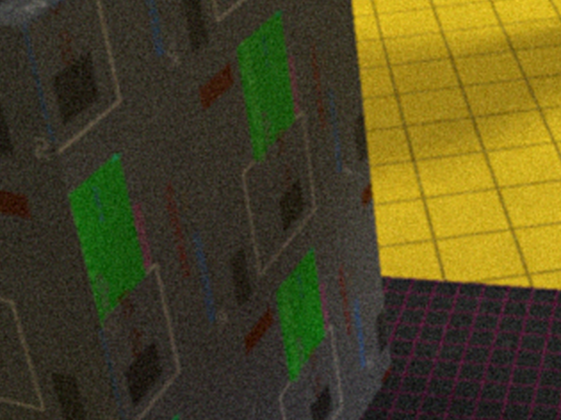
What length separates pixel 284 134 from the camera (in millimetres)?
416

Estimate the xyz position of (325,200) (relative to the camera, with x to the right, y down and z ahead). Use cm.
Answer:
(1.5, -0.3, 45.0)

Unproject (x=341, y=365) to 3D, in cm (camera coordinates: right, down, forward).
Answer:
(2.2, 5.8, 48.5)

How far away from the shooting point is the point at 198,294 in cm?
38.5

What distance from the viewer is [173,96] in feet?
1.17

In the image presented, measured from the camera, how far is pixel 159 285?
365 mm

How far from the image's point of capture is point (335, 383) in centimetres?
48.3

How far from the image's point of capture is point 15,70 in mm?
308

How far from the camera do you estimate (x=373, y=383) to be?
51.6 centimetres

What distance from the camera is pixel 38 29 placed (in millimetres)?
303

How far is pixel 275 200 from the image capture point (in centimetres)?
41.8
